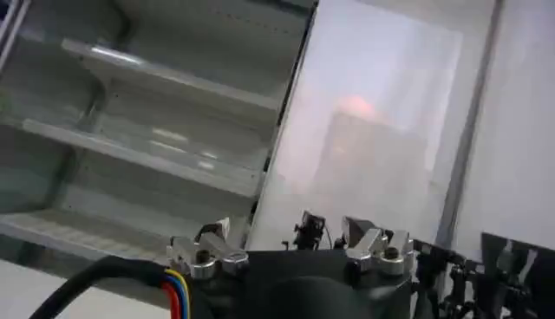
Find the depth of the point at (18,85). 1.0 m
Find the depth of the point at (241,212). 1.4 m
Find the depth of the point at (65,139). 1.0 m
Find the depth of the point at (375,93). 1.7 m
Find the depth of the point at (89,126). 1.4 m
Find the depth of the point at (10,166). 1.1 m
